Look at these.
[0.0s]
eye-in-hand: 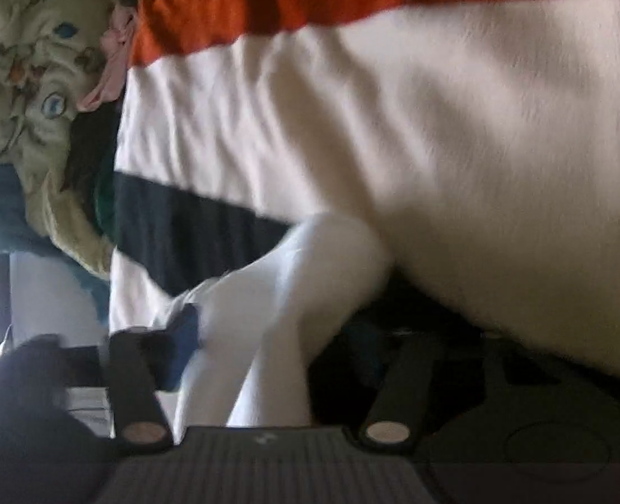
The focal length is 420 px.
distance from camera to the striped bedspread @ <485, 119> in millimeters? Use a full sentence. The striped bedspread @ <485, 119> has a depth from the camera of 114 millimetres.
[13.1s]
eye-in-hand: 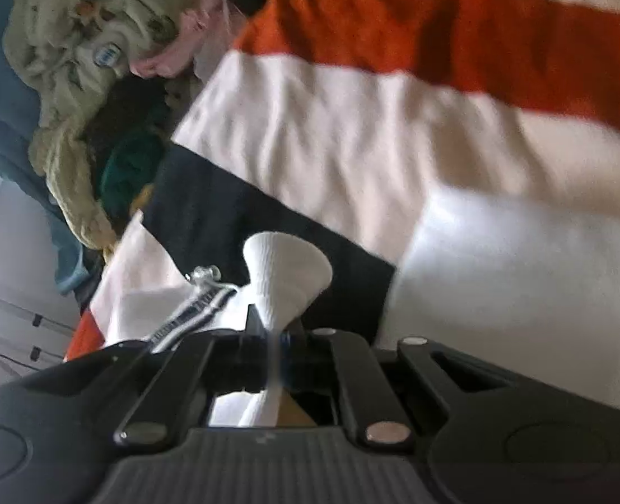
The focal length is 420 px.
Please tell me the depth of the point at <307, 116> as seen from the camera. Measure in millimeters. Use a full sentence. The photo places the point at <307, 116> at a depth of 306 millimetres.
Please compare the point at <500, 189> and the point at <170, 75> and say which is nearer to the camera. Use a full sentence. Comparing how far the point at <500, 189> and the point at <170, 75> are from the camera, the nearer is the point at <500, 189>.
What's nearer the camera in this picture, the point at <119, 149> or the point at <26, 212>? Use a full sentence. Comparing the point at <119, 149> and the point at <26, 212>, the smaller distance from the camera belongs to the point at <119, 149>.
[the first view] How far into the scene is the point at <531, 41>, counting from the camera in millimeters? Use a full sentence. From where the picture was taken, the point at <531, 41> is about 101 millimetres away.
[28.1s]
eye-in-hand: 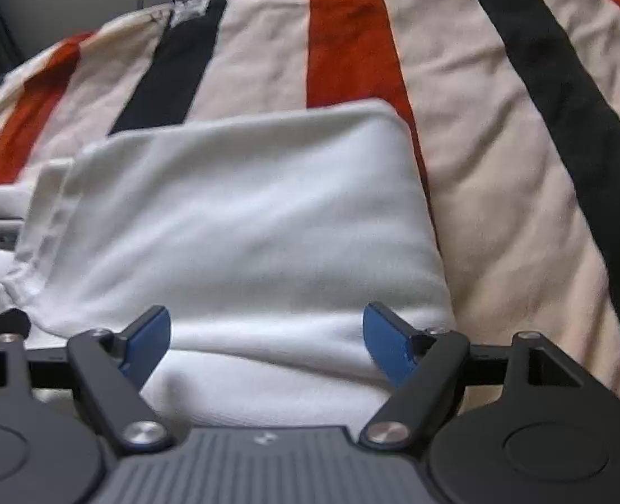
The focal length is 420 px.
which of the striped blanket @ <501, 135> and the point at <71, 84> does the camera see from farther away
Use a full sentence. Of the striped blanket @ <501, 135> and the point at <71, 84>, the one farther from the camera is the point at <71, 84>.
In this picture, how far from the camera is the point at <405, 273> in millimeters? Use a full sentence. In this image, the depth of the point at <405, 273> is roughly 157 millimetres.
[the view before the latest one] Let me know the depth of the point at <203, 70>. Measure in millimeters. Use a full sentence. From the lens, the point at <203, 70> is about 937 millimetres away.
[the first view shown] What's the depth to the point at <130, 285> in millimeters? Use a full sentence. The depth of the point at <130, 285> is 386 millimetres.
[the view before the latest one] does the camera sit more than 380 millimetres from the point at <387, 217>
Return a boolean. False
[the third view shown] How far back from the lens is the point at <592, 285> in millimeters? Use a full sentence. Along the camera's viewing axis, the point at <592, 285> is 210 millimetres out.
